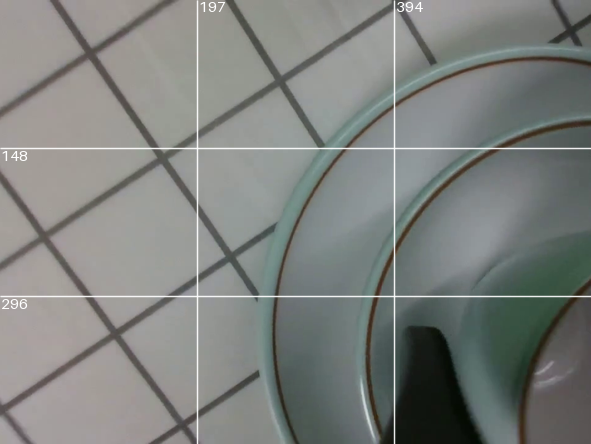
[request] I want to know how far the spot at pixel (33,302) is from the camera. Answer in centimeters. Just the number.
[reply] 19.4
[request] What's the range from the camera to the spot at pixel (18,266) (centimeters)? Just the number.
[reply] 19.2
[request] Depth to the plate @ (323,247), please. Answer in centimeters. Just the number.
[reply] 17.7
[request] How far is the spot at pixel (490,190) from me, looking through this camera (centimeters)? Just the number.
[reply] 18.5
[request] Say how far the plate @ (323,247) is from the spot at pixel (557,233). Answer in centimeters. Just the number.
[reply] 8.2
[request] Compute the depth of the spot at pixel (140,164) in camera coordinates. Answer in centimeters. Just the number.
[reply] 19.1
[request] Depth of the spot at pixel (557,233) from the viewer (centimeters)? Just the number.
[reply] 18.7
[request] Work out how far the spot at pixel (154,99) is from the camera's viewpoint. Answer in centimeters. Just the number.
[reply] 19.0
